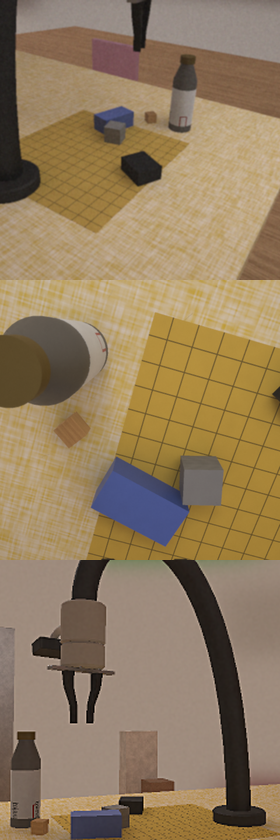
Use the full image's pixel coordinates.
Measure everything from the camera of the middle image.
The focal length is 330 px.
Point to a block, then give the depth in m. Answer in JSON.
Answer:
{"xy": [140, 501], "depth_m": 0.285}

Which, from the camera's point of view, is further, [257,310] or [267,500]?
[267,500]

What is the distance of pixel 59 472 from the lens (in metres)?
0.316

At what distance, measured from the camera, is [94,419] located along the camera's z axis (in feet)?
0.991

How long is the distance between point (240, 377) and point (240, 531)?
0.151 metres

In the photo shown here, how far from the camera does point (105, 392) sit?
29.5 centimetres

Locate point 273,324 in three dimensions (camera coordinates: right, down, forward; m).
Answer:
(0.110, -0.079, 0.278)

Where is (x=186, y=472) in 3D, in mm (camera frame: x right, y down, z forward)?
(38, 44, 278)

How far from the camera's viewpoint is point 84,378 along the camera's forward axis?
0.628ft

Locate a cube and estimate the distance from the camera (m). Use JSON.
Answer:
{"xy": [200, 480], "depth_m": 0.279}

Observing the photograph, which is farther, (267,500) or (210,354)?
(267,500)

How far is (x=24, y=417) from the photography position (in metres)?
0.303

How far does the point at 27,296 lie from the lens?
27.6 cm

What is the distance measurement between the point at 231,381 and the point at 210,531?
0.483 ft

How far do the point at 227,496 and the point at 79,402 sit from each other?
0.165 metres

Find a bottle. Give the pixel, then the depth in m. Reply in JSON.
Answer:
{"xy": [32, 366], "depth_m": 0.136}

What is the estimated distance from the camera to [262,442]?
0.304 metres

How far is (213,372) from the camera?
288 millimetres

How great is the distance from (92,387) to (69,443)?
0.053m
